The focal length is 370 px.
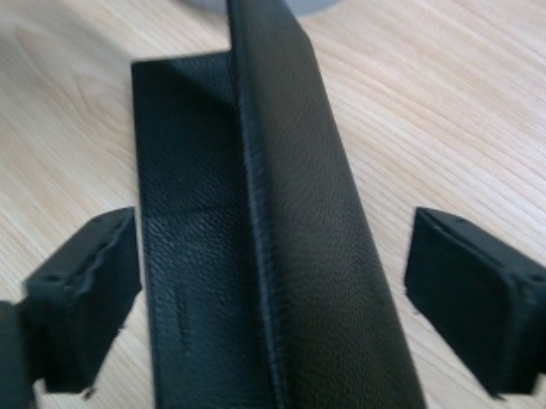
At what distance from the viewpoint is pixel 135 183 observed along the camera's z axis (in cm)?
17.7

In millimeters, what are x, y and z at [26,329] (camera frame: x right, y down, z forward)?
(-43, 22, 61)

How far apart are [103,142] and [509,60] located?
0.25m

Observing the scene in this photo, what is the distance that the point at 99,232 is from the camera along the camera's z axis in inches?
3.16

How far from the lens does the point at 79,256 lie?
0.07 m

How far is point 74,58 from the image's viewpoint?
205 mm

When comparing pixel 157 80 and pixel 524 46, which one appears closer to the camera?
pixel 157 80

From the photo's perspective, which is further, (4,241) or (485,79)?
(485,79)

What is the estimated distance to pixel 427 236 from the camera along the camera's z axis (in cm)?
8.7

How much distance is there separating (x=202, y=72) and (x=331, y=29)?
96 mm

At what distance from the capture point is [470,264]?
74mm

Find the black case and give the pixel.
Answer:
(290, 212)

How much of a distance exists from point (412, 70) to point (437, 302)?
0.609 feet

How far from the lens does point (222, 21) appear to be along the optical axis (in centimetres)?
23.1

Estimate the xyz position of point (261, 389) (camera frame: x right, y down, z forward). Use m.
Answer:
(-0.004, 0.068, 0.135)

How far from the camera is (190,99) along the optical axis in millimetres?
188

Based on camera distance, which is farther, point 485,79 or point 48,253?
point 485,79

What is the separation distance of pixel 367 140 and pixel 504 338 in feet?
0.49
